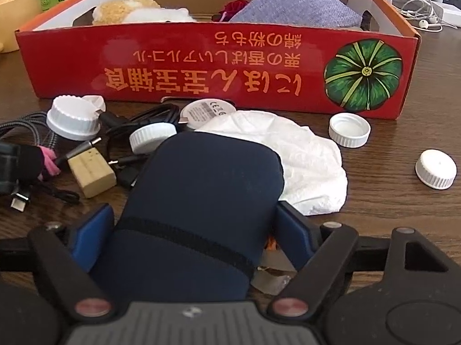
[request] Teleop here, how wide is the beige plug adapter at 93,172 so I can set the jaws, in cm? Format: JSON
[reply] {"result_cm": 2.1}
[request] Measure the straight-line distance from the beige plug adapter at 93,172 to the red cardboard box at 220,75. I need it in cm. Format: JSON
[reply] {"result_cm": 11.4}
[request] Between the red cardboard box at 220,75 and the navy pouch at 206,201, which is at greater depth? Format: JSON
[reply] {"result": "red cardboard box"}
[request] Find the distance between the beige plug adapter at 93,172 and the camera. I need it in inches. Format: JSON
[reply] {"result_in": 7.6}
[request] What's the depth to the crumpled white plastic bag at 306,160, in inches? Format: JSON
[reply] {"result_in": 7.3}
